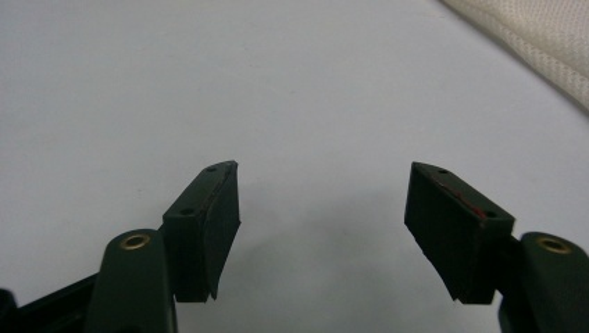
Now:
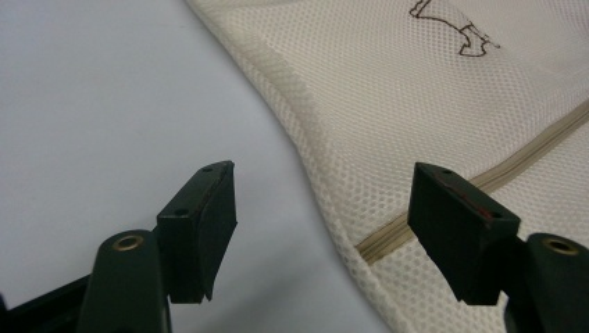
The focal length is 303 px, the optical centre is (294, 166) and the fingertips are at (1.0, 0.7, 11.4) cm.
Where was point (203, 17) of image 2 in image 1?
[470, 9]
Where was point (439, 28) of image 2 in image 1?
out of view
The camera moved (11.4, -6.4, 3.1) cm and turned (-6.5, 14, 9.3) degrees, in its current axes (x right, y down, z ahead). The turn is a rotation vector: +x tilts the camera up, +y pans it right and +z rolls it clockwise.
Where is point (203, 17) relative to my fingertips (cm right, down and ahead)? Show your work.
Same point in image 1: (470, 9)
Lens distortion: small
Corrected for the turn = (470, 9) rotated by (6.5, -14, -9.3) degrees = (362, -40)
Parallax in x = 362 - 203 = 159 px
Pixels from centre = 362 - 294 = 68 px
Depth = (focal length * move right - pixels from centre * move ahead) / parallax = (303 * 11.4 - 68 * 3.1) / 159 = (3454.2 - 210.8) / 159 = 3243.4 / 159 = 20.4 cm
Right of the camera ≈ -6.2 cm
Down from the camera ≈ -10.2 cm
Offset = (right, down, depth) - fingertips = (-6.2, -10.2, 20.4) - (1.0, 0.7, 11.4) = (-7.2, -10.9, 9.0) cm
Between the fingers? no
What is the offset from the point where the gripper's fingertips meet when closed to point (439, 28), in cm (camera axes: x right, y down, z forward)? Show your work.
Same point in image 1: out of view, so can't triangulate
Depth by eye ≈ 24.9 cm
Right of the camera ≈ 12.1 cm
Down from the camera ≈ -11.5 cm
Offset = (right, down, depth) - fingertips = (12.1, -11.5, 24.9) - (1.0, 0.7, 11.4) = (11.1, -12.2, 13.5) cm
Between the fingers? no
